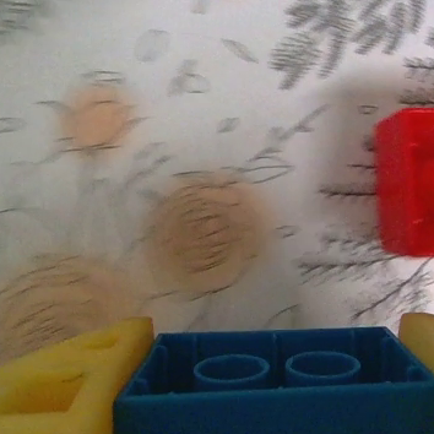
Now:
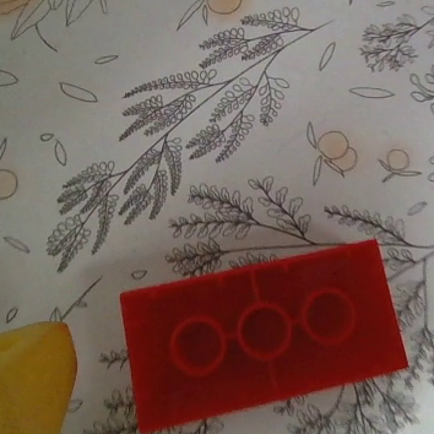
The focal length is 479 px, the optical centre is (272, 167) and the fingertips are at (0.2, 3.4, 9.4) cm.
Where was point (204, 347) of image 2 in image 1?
out of view
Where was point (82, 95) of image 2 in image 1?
out of view
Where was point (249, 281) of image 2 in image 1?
out of view
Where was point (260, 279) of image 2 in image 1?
out of view
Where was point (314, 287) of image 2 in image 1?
out of view
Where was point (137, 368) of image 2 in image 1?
[414, 191]
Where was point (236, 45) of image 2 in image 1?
out of view
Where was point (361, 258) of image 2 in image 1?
out of view
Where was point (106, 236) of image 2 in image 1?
[336, 61]
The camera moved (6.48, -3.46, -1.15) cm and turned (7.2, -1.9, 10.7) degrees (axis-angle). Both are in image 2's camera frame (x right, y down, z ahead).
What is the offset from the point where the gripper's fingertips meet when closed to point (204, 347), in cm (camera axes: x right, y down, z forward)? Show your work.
In image 1: out of view, so can't triangulate
Estimated depth: about 11.1 cm
Right of the camera = (x - centre x) * depth / focal length = (204 - 272) * 11.1 / 479 = -1.6 cm
Down from the camera = (y - centre y) * depth / focal length = (347 - 167) * 11.1 / 479 = 4.2 cm
From the fingertips = (right, down, depth) - fingertips = (-1.6, 4.2, 11.1) - (0.2, 3.4, 9.4) = (-1.8, 0.8, 1.7) cm
If I closed now, would that point be between the fingertips? maybe
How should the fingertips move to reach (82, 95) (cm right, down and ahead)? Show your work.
In image 1: out of view, so can't triangulate
Estimated depth: about 14.7 cm
Right of the camera = (x - centre x) * depth / focal length = (82 - 272) * 14.7 / 479 = -5.8 cm
Down from the camera = (y - centre y) * depth / focal length = (95 - 167) * 14.7 / 479 = -2.2 cm
From the fingertips = (right, down, depth) - fingertips = (-5.8, -2.2, 14.7) - (0.2, 3.4, 9.4) = (-6.0, -5.6, 5.3) cm
If I closed now, would that point be between the fingertips? no
